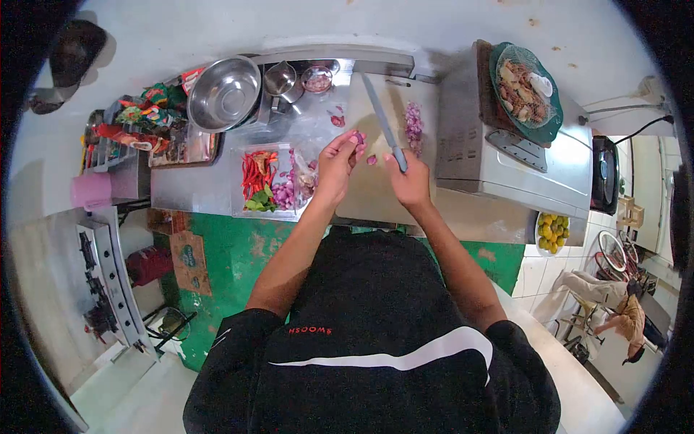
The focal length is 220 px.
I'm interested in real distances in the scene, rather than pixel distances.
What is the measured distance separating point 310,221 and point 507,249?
165.8 centimetres

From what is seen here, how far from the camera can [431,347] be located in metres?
0.205

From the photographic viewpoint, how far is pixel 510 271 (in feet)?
4.756

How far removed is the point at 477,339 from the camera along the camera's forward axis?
19.5 cm

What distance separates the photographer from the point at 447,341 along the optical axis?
203 millimetres

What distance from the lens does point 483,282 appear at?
34.6cm

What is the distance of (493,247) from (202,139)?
1.802m

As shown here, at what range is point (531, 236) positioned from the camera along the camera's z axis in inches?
25.58

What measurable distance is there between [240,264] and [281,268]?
136.2 centimetres

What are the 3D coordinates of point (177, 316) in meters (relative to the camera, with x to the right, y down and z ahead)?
(-1.652, 0.922, 1.548)

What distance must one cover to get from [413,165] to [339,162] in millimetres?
140

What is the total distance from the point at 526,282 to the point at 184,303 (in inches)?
127.10

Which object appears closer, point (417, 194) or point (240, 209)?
point (417, 194)

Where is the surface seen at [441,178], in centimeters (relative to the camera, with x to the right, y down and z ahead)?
(25.6, -11.4, 55.7)

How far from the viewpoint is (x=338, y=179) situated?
1.342 feet

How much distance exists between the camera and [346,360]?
188mm

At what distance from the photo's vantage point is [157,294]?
1.544 meters

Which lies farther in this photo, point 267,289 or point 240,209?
point 240,209

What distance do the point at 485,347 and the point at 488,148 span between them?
1.101ft

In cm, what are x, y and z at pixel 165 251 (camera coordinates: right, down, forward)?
(-169.7, 27.8, 155.6)
